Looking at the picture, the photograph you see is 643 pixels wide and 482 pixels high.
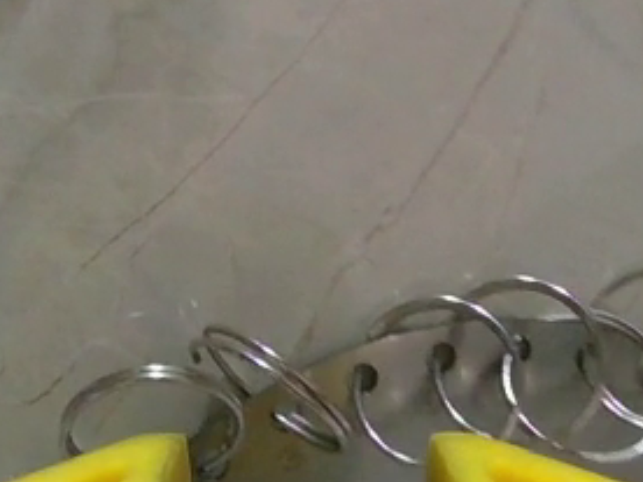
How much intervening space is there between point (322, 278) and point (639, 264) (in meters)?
0.048

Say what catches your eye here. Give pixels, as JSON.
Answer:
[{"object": "keyring", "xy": [541, 371]}]

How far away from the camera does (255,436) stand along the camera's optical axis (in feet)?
0.416

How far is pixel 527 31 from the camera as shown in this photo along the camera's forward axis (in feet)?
0.415

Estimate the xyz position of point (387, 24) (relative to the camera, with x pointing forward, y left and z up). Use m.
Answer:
(0.121, -0.009, 0.029)

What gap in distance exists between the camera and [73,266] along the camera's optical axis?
0.384 feet

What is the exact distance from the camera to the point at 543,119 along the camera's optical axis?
12.9cm

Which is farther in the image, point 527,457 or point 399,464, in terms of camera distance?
point 399,464

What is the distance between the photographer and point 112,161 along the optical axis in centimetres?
11.6

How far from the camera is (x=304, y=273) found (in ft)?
0.410

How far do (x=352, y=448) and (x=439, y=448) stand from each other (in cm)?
4.3

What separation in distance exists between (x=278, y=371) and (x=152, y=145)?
0.115 feet

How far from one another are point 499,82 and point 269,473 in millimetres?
62

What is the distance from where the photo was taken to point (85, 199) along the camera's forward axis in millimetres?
116

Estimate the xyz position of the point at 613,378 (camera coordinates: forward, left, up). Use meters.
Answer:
(0.139, -0.043, -0.020)

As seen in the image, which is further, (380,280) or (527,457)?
(380,280)

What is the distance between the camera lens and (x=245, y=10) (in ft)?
0.382
